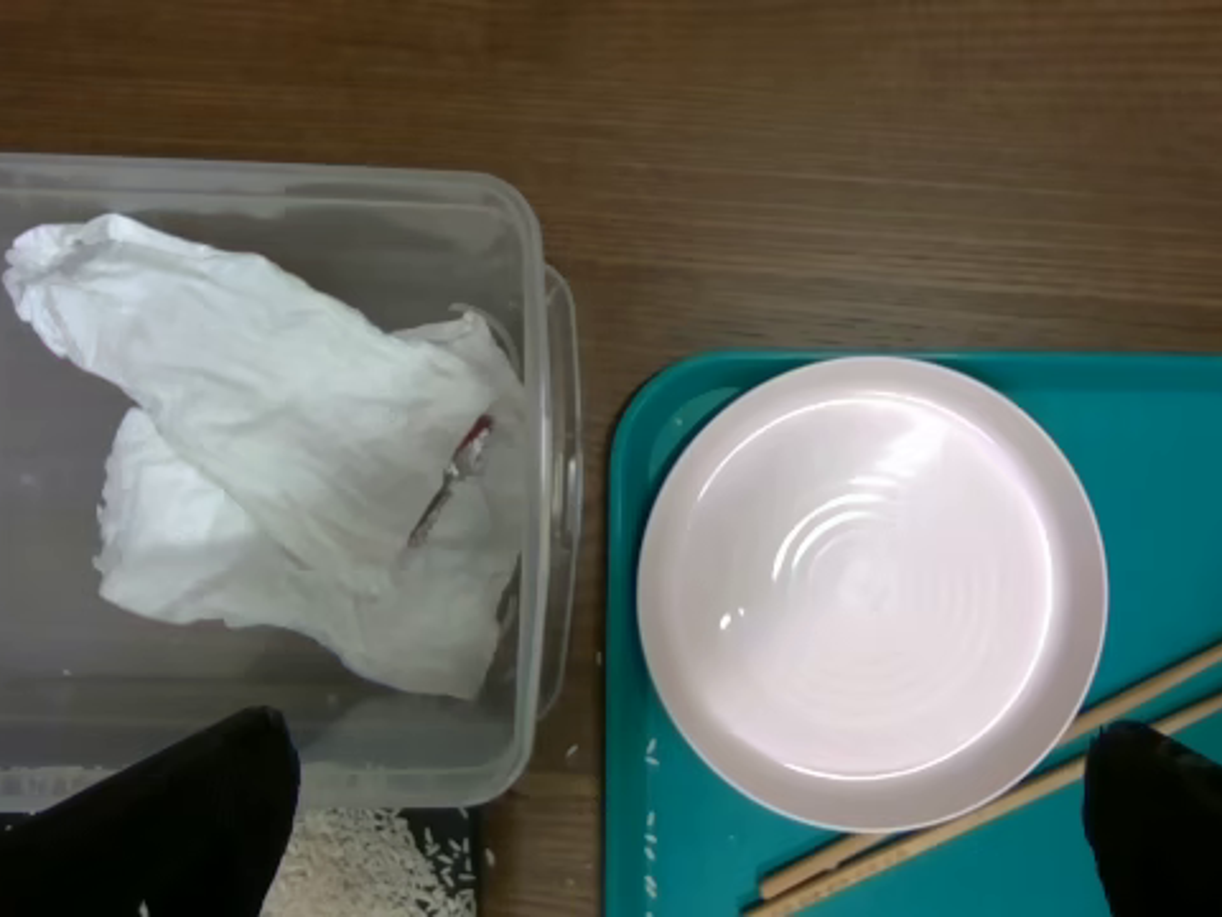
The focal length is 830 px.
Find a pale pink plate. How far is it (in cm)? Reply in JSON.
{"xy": [871, 584], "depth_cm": 34.2}
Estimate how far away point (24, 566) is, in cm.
33.1
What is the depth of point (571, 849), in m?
0.340
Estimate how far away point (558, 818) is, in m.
0.340
